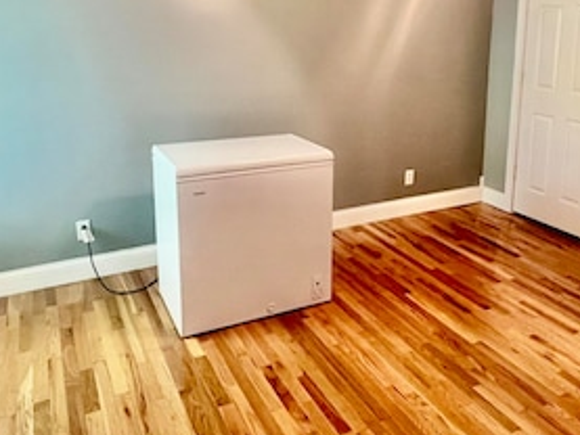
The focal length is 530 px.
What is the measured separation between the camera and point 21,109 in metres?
2.92

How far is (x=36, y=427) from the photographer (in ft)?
7.42

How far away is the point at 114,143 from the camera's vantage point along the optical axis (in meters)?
3.18

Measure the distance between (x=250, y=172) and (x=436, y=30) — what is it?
220 centimetres

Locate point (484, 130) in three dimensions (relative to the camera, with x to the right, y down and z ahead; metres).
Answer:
(1.66, -0.76, 4.36)

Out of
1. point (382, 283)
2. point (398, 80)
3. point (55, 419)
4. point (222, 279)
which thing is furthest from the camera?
point (398, 80)

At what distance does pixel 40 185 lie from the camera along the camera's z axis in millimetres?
3087

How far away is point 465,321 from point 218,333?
1.27 meters

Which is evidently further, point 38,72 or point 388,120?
point 388,120

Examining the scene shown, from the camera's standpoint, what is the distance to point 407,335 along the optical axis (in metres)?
2.75

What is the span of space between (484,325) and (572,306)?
0.57 m

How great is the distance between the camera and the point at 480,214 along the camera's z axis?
4.29m

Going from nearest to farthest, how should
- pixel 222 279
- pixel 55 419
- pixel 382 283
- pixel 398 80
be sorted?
pixel 55 419
pixel 222 279
pixel 382 283
pixel 398 80

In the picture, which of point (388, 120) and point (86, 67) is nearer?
point (86, 67)

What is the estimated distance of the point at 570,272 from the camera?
3.32 metres

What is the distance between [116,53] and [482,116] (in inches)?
115

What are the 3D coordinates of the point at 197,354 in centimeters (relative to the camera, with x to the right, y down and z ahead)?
(-42, 61, 268)

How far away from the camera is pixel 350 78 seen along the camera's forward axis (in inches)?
147

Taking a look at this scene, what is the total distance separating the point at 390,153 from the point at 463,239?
2.75ft

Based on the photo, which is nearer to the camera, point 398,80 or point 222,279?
point 222,279

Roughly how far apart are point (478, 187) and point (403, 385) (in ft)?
8.51

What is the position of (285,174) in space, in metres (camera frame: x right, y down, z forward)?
(-0.01, -0.24, 2.73)

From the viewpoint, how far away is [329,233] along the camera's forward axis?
2933 millimetres
